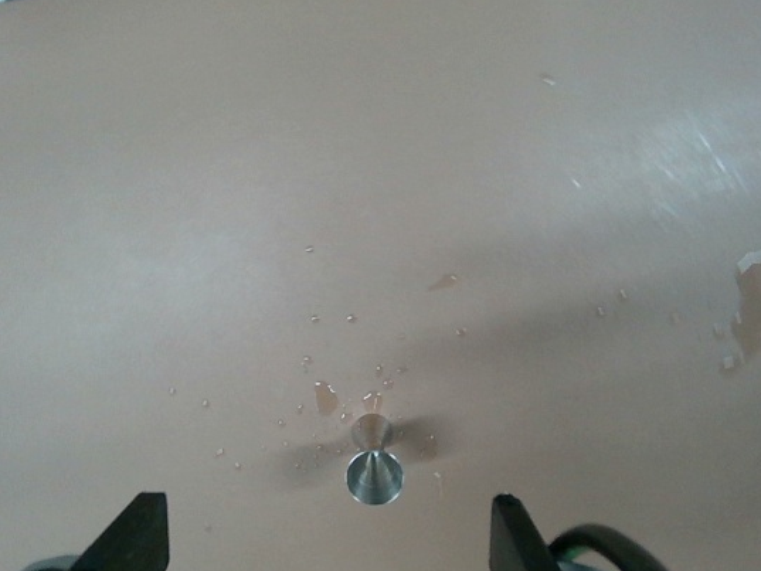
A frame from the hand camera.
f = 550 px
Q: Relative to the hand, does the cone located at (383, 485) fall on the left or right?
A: right
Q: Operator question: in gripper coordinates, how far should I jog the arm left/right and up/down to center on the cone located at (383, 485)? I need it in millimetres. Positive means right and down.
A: [25, 101]
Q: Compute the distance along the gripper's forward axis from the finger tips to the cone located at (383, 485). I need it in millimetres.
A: 280
